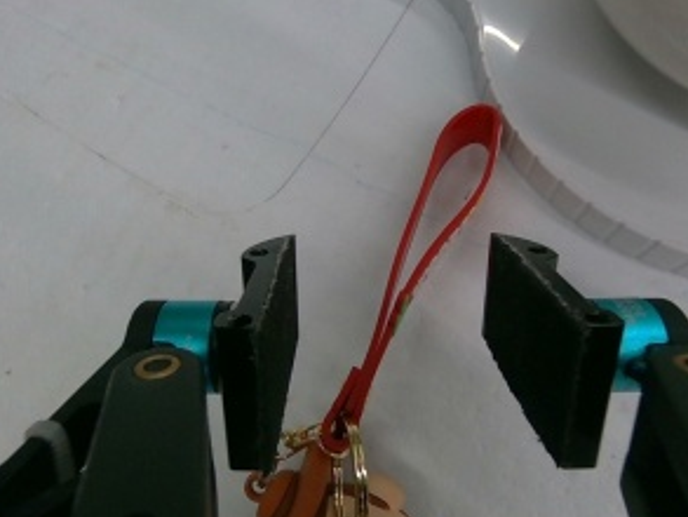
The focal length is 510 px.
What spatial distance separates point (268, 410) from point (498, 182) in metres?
0.116

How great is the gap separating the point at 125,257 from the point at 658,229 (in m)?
0.167

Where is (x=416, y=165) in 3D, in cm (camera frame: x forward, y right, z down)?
(17.0, 2.4, -3.1)

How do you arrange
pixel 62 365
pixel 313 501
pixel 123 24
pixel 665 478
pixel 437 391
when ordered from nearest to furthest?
1. pixel 665 478
2. pixel 313 501
3. pixel 437 391
4. pixel 62 365
5. pixel 123 24

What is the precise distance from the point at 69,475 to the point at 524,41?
0.550ft

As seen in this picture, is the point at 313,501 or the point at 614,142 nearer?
the point at 313,501

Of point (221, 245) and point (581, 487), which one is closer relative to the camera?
point (581, 487)

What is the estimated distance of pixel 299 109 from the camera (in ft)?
0.601

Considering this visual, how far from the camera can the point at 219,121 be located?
18.7cm

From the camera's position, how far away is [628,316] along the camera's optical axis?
7.8 centimetres

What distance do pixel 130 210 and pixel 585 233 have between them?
0.501 ft

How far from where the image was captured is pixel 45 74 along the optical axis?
207 millimetres

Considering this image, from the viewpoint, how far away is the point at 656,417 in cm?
6.4

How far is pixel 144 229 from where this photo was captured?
0.179m

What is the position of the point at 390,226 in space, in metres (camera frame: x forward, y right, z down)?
(0.165, 0.015, -0.010)

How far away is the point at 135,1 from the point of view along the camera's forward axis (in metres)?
0.211

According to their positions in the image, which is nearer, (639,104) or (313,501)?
(313,501)

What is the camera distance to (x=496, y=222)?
16.0cm

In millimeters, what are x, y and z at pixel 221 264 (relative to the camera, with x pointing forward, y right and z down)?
(170, -41, 2)

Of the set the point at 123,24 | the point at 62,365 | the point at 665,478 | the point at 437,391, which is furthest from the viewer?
the point at 123,24

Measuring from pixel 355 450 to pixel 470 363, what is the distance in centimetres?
4.7

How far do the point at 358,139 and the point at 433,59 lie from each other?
4.0cm

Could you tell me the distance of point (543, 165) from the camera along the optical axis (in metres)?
0.151
